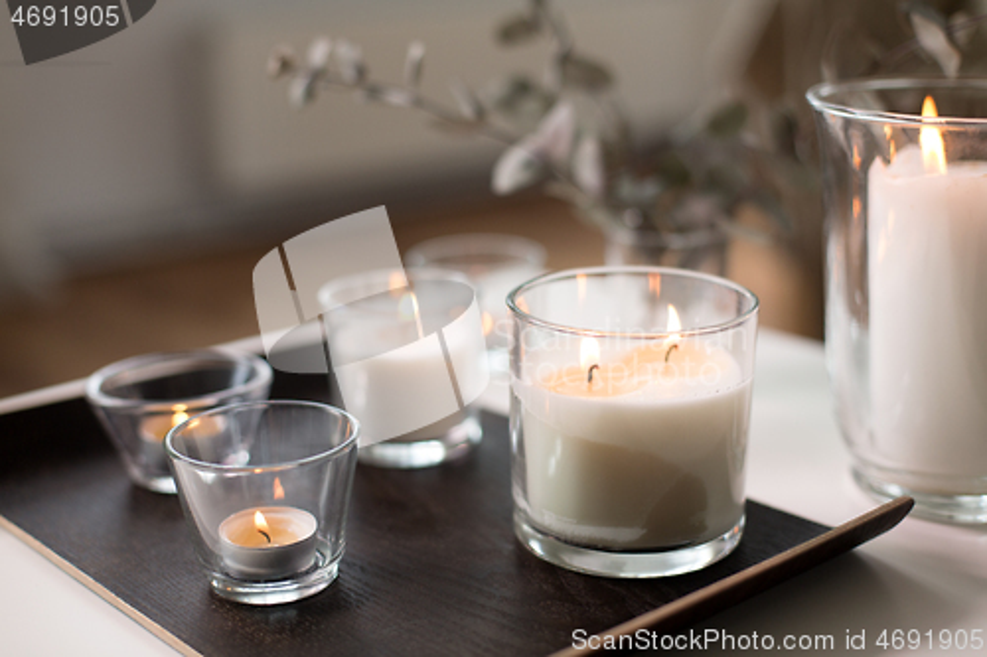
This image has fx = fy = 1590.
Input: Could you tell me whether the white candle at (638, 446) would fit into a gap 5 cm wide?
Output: no
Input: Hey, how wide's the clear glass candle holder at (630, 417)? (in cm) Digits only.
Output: 9.1
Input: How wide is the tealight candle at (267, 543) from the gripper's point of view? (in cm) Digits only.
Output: 3.7
